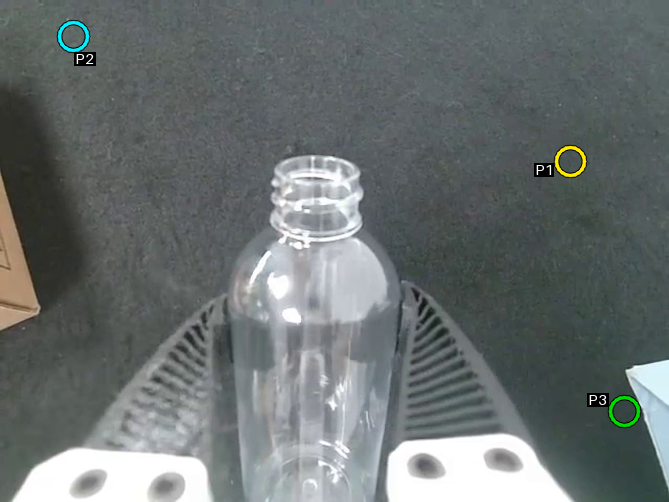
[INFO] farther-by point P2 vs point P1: 3.9 centimetres.
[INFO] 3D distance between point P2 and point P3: 34.0 centimetres.
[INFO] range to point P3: 20.0 centimetres.
